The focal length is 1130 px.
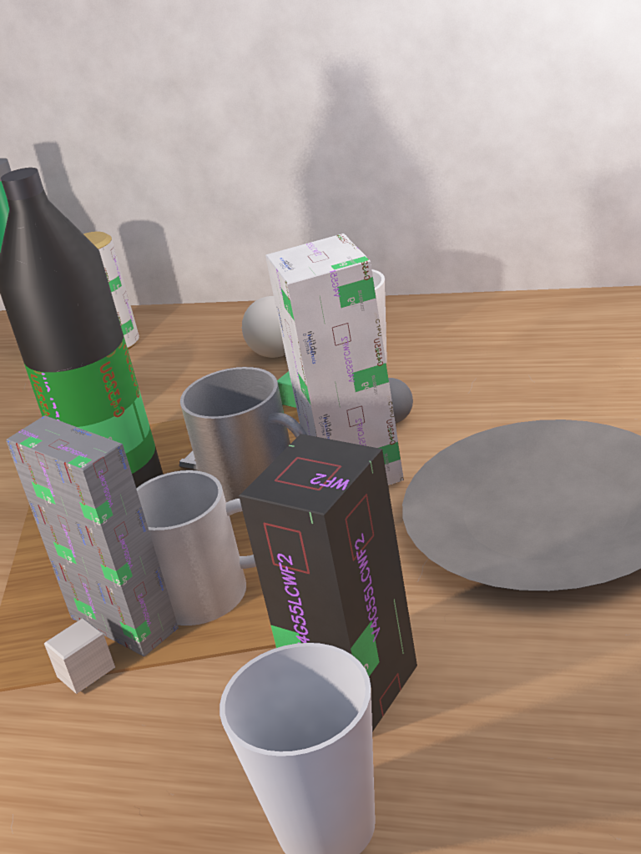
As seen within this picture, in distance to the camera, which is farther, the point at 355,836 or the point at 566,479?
the point at 566,479

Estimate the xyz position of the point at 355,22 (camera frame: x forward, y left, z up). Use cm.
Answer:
(116.6, -3.6, 41.7)

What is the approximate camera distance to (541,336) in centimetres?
118.6

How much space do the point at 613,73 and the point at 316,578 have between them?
2.265 ft

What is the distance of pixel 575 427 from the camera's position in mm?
1005

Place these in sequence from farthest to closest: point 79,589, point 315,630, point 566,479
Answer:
point 566,479
point 79,589
point 315,630

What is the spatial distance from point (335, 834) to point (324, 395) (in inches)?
15.00

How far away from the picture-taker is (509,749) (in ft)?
2.394

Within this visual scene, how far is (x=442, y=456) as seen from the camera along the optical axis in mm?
999

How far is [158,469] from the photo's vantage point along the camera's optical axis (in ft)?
3.417

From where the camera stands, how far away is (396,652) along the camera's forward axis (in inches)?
30.45

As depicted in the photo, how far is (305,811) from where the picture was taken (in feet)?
2.098

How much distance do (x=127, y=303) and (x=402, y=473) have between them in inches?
18.24

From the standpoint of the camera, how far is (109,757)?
0.781 meters

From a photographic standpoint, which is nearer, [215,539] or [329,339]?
[215,539]

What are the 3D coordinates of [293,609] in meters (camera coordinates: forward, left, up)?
(0.724, 0.017, -0.116)

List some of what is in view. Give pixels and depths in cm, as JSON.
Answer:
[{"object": "ball", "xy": [263, 329], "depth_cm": 120.1}, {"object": "cup", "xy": [301, 715], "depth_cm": 70.0}]

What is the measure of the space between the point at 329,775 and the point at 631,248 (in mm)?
788
